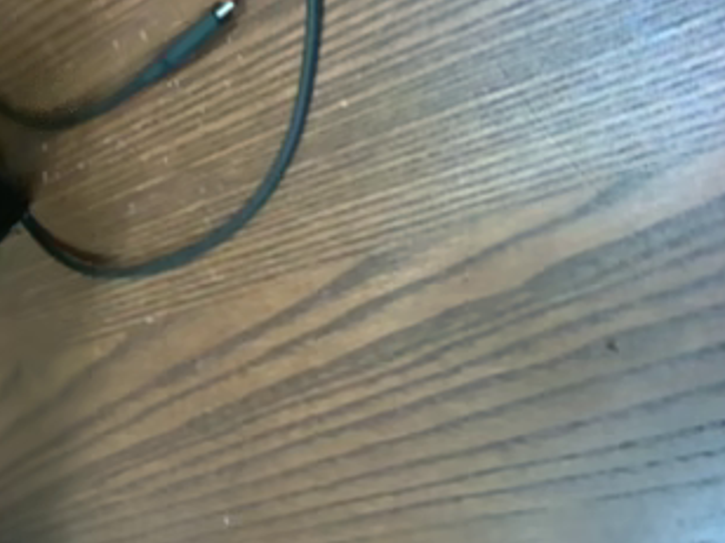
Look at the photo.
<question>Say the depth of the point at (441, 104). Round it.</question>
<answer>It's 23 cm away.</answer>
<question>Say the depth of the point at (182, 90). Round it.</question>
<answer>It's 26 cm away.</answer>
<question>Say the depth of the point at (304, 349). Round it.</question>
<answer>It's 26 cm away.</answer>
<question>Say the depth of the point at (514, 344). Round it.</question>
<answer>It's 23 cm away.</answer>
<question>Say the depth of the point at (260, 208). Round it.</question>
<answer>It's 26 cm away.</answer>
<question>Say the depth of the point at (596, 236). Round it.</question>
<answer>It's 22 cm away.</answer>
